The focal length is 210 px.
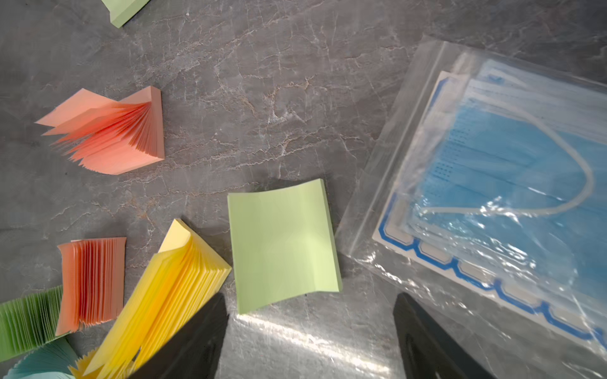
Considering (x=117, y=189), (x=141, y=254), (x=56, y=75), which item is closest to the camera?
(x=141, y=254)

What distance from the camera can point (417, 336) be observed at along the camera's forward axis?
0.081m

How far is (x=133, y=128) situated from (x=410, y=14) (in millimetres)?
269

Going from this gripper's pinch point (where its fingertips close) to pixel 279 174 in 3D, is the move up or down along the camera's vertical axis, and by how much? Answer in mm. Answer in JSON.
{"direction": "up", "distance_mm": 59}

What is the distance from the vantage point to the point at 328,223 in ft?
0.540

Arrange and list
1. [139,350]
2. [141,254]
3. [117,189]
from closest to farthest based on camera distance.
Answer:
[139,350] < [141,254] < [117,189]

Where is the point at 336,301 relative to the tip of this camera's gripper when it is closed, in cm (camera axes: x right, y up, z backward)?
(2.0, -3.2, -6.7)

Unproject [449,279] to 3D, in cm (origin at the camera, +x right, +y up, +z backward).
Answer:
(9.0, -5.7, -13.7)

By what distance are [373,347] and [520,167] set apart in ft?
0.471

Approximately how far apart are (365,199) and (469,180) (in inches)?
2.57

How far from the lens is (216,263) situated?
0.607 feet

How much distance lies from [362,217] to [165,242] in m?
0.197

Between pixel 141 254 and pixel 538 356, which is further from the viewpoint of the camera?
pixel 141 254

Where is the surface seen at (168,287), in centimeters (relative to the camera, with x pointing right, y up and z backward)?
(-11.2, -7.7, -16.9)

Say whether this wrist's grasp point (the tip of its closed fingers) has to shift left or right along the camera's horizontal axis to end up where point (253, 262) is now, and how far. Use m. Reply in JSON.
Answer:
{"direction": "left", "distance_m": 0.043}

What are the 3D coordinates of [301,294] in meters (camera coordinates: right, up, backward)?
(-0.005, -0.078, -0.163)

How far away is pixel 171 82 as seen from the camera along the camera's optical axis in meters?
0.244

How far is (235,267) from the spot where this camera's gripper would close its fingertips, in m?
0.081

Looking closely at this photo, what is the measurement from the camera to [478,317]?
0.432 ft

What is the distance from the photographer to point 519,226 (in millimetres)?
124

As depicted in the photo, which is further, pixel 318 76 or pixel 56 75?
pixel 56 75

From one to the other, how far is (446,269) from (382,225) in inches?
1.80

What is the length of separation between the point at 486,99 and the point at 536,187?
57mm

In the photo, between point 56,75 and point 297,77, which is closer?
point 297,77

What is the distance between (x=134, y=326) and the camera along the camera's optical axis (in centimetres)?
17.0

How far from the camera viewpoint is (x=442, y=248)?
138 millimetres

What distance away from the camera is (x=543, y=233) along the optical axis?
0.120 m
